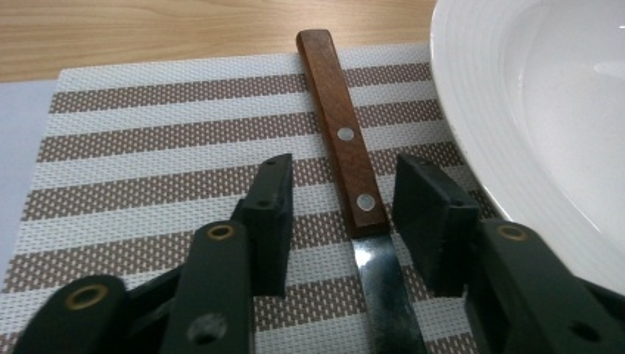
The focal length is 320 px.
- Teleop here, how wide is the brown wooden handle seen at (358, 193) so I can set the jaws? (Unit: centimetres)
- Just about 1.4 centimetres.
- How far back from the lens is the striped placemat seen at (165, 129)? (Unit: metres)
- 0.125 metres from the camera.
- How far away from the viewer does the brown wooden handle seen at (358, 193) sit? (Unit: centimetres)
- 10.6 centimetres, roughly.
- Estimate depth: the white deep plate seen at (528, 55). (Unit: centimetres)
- About 13.4 centimetres from the camera.
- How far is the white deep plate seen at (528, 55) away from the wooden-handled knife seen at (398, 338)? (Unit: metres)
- Roughly 0.126 metres.
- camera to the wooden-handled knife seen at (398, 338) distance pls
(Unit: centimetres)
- It's roughly 9.1 centimetres from the lens.
